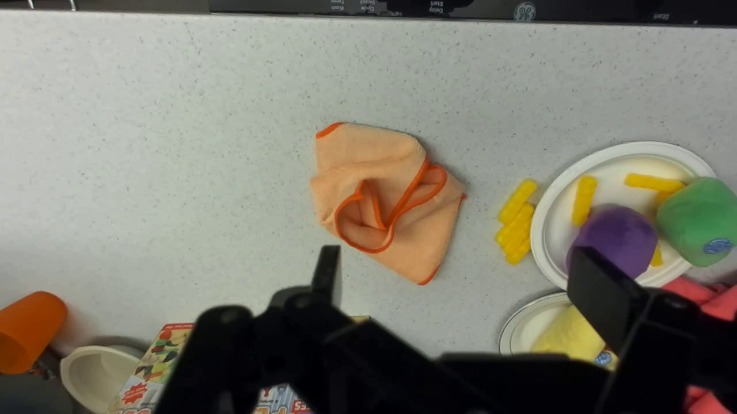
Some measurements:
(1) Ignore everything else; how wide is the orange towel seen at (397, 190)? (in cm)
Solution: 16.6 centimetres
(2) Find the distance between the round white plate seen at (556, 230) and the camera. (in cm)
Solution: 44.4 centimetres
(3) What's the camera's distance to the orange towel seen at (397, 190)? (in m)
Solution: 0.414 metres
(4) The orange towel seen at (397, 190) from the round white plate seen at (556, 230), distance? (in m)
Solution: 0.177 metres
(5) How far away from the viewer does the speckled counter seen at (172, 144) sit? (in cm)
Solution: 44.2 centimetres
